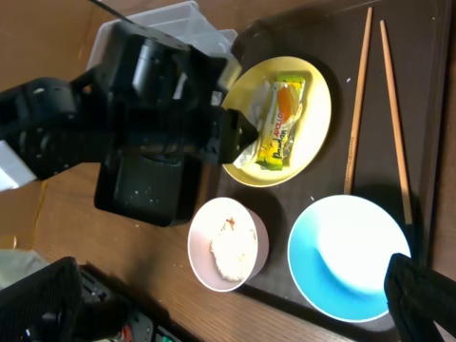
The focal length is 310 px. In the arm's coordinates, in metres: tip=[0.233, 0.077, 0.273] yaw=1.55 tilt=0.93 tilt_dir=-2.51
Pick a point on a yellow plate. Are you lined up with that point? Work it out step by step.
Yellow plate: at (252, 176)
Going straight down, the gripper lands at: (408, 262)
Error right in the image: about -0.181 m
Error up in the image: about 0.115 m
Image right, in the arm's axes = (cos(yaw), sin(yaw)) = (cos(1.55), sin(1.55)) = (0.021, 1.000)
Image up, in the arm's axes = (-sin(yaw), cos(yaw)) = (-1.000, 0.021)
Move = error right * image right + error up * image up = -0.181 * (0.021, 1.000) + 0.115 * (-1.000, 0.021) = (-0.119, -0.179) m
Target = tip + move = (0.233, 0.077) + (-0.119, -0.179) = (0.114, -0.102) m
Distance to move = sqrt((-0.119)^2 + (-0.179)^2) = 0.215 m
Lined up (within 0.02 m)? 0.215 >= 0.02, so no
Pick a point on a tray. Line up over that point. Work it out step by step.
Tray: at (315, 33)
Going straight down, the gripper lands at: (408, 262)
Error right in the image: about -0.071 m
Error up in the image: about 0.300 m
Image right, in the arm's axes = (cos(yaw), sin(yaw)) = (cos(1.55), sin(1.55)) = (0.021, 1.000)
Image up, in the arm's axes = (-sin(yaw), cos(yaw)) = (-1.000, 0.021)
Move = error right * image right + error up * image up = -0.071 * (0.021, 1.000) + 0.300 * (-1.000, 0.021) = (-0.301, -0.065) m
Target = tip + move = (0.233, 0.077) + (-0.301, -0.065) = (-0.068, 0.012) m
Distance to move = sqrt((-0.301)^2 + (-0.065)^2) = 0.308 m
Lined up before the move (within 0.02 m)? 0.308 >= 0.02, so no
